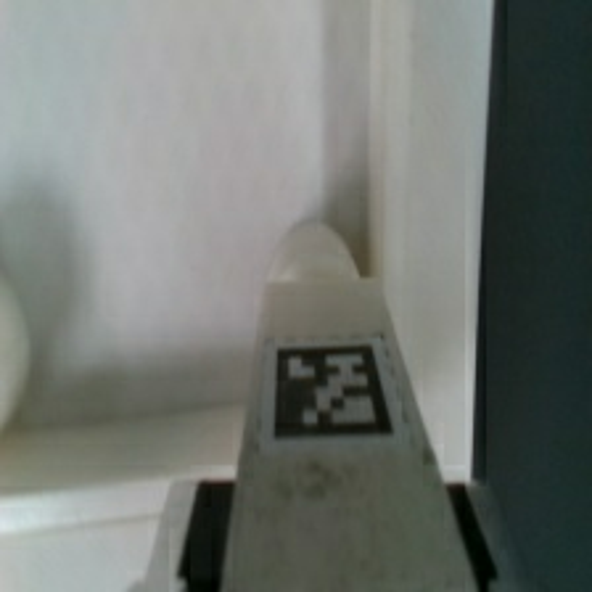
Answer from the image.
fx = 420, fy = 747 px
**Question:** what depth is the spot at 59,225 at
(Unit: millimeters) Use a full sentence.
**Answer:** Seen from the camera, the spot at 59,225 lies at a depth of 137 mm.

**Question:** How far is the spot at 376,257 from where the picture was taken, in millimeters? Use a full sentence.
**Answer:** The camera sees the spot at 376,257 at a depth of 128 mm.

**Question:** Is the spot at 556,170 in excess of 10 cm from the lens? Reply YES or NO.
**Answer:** YES

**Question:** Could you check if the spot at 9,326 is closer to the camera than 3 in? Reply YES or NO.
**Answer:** NO

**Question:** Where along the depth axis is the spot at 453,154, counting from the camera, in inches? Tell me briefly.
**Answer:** The spot at 453,154 is at a depth of 4.4 in.

